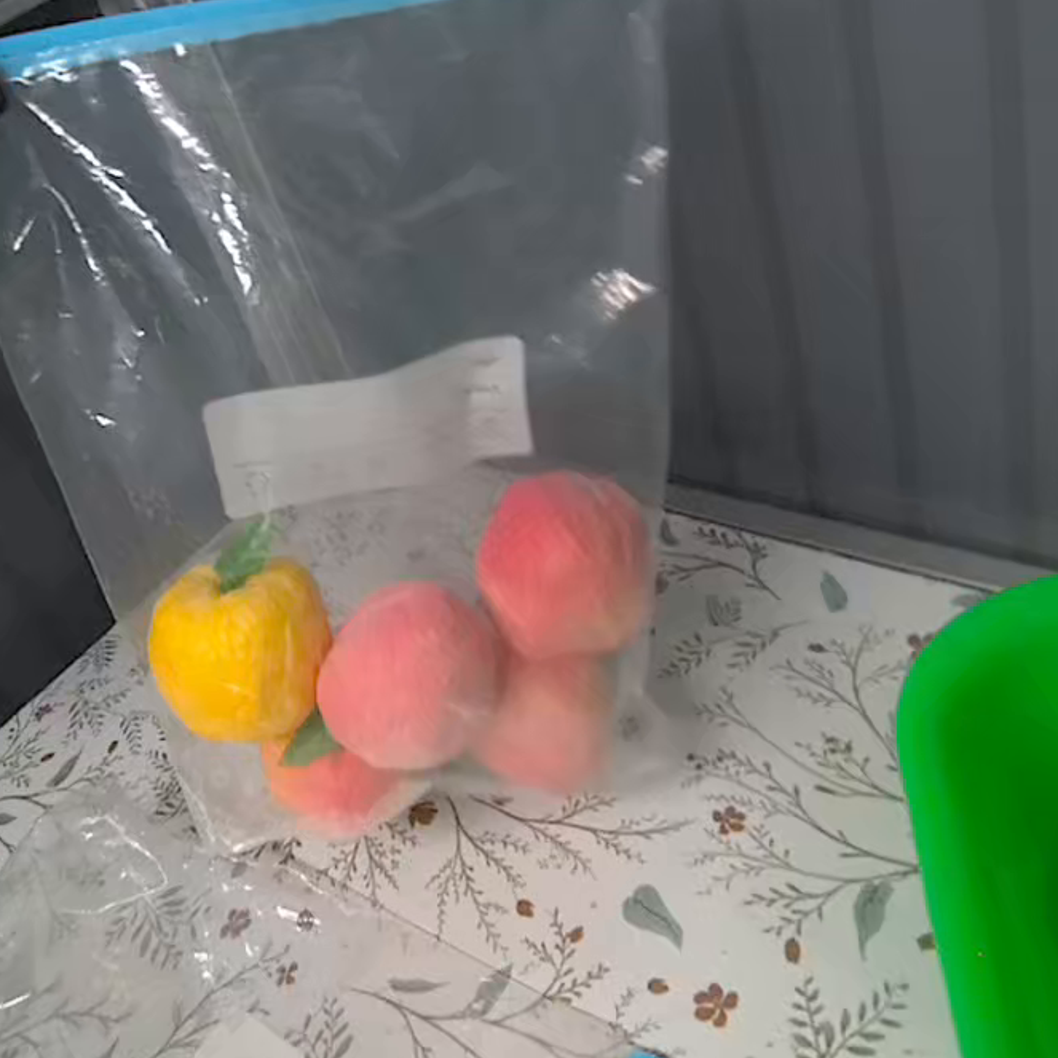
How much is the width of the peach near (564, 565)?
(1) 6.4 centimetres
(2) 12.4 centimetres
1
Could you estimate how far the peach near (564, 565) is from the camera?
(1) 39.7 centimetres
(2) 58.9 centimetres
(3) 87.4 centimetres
1
